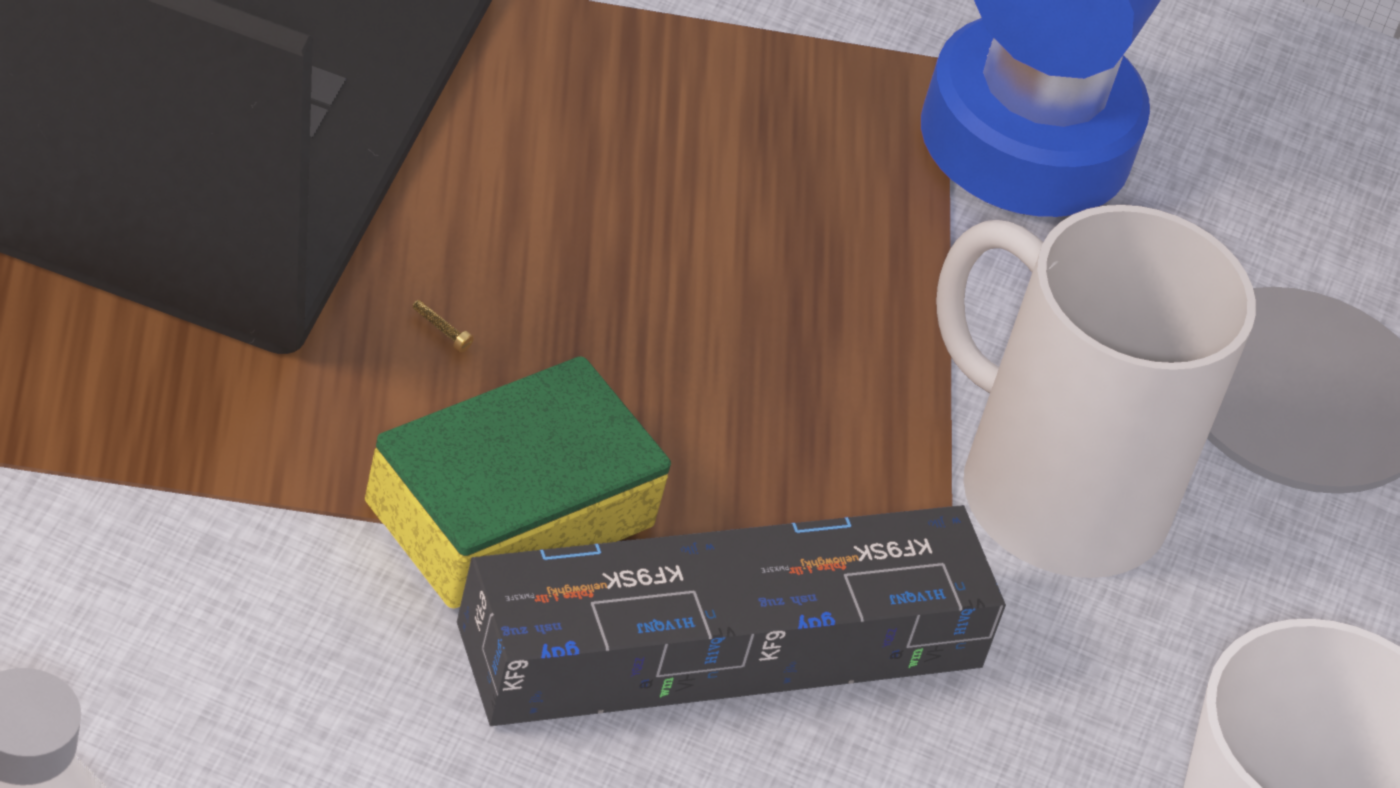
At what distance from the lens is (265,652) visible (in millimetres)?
1471

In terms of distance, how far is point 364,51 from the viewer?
1.653 meters

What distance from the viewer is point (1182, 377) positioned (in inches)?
58.56

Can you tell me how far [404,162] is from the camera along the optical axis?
163.5 centimetres

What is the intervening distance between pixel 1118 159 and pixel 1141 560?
177 mm

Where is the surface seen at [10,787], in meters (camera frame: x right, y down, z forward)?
(-0.186, 0.106, 1.192)

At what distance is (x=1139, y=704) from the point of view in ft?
5.011

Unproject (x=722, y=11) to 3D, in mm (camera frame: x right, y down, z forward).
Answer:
(9, -150, 1727)

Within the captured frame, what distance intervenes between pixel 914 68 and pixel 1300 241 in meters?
0.164

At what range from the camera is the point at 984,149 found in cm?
165.8

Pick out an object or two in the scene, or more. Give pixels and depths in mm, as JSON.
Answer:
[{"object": "coaster", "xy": [1314, 396], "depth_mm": 1639}, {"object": "mug", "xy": [1084, 408], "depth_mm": 1502}]

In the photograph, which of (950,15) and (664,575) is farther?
(950,15)

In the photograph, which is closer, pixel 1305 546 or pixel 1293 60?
pixel 1305 546

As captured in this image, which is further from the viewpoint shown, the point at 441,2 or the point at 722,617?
the point at 441,2

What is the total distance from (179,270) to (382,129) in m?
0.129

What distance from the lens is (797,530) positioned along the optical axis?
150.0 centimetres

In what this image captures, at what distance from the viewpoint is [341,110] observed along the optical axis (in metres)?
1.630

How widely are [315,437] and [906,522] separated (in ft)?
0.682
